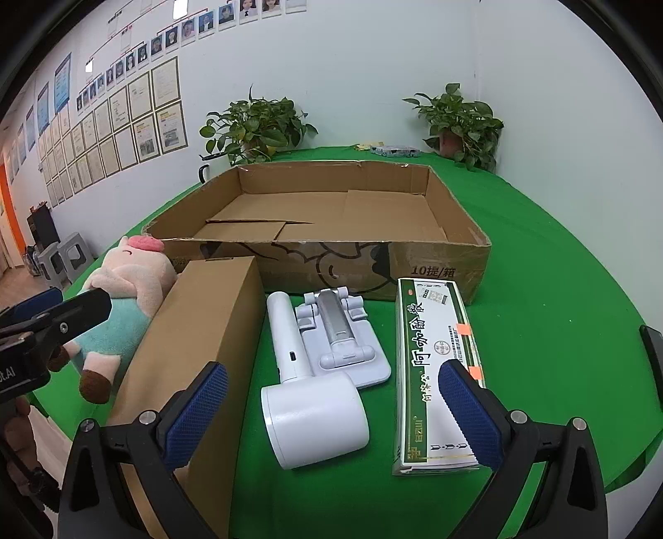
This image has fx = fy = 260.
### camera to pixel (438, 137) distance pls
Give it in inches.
approx. 39.5 inches

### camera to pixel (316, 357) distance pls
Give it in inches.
approx. 8.1 inches

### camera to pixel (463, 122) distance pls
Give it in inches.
approx. 31.9 inches

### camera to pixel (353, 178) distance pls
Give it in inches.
approx. 21.0 inches

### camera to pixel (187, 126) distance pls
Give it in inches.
approx. 53.1 inches

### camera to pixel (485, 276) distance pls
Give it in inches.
approx. 12.0 inches

